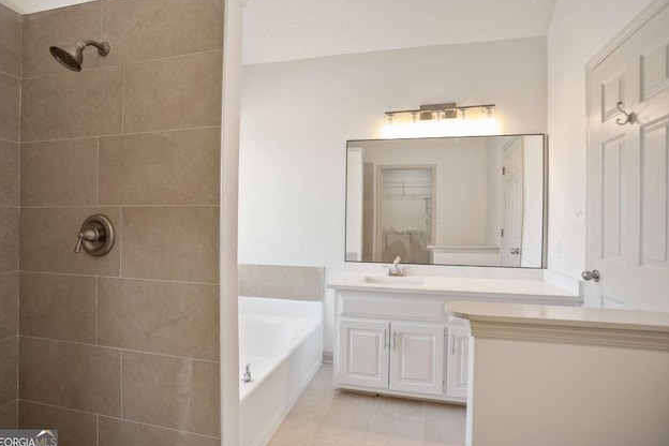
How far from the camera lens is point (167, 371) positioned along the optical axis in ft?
3.47

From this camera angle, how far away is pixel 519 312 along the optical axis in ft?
3.12

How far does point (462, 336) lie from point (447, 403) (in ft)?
1.68

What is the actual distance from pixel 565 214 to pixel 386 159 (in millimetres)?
1356

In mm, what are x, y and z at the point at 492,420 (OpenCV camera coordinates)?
(466, 583, 949)

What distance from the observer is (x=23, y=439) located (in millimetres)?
1120

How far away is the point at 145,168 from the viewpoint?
3.52ft

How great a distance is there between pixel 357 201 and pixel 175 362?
2.02 metres

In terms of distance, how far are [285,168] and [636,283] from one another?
2459 millimetres

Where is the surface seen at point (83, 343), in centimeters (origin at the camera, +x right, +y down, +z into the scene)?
(-89, 43, 113)

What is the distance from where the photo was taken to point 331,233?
287 centimetres

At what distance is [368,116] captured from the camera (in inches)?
111

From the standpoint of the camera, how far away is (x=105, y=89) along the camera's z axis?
43.9 inches

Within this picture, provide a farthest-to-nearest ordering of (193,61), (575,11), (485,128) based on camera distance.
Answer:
1. (485,128)
2. (575,11)
3. (193,61)

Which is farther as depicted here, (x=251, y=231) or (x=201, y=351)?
(x=251, y=231)

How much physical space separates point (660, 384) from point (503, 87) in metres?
2.35

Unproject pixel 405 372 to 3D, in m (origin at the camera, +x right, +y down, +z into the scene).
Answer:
(0.49, 1.03, 2.21)

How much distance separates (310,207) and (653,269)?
222 centimetres

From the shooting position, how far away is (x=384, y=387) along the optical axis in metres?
2.24

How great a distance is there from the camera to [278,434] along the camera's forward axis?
6.23 feet

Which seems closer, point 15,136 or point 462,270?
point 15,136

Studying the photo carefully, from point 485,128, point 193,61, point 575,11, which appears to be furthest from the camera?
point 485,128

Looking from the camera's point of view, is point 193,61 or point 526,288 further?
point 526,288
